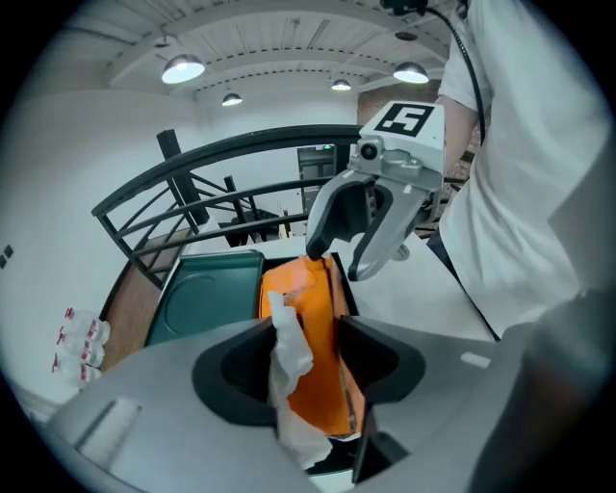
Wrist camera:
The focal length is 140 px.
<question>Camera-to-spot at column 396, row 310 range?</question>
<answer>approximately 7.6 inches</answer>
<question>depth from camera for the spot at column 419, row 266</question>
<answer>approximately 9.4 inches</answer>
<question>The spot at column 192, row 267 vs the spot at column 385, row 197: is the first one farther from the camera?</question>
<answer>yes</answer>
